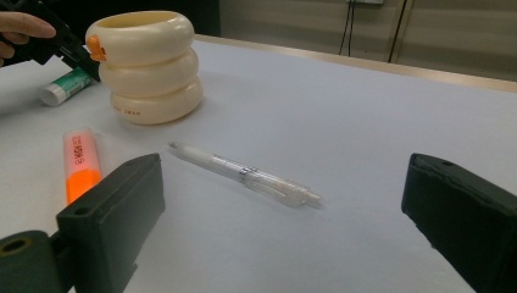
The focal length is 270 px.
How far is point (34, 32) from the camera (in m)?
0.296
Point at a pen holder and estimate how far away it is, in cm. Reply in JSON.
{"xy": [139, 42], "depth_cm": 22.9}
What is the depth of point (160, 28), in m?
0.236
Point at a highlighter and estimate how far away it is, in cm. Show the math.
Location: (81, 158)
Endpoints: (64, 166), (97, 164)
Span in the image = sqrt((97 - 64)**2 + (166 - 164)**2) = 33 px
Actual span ~ 2.7 cm
Depth = focal length * actual span / span in the image = 270 * 2.7 / 33 = 22.1 cm
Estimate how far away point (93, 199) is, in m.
0.061
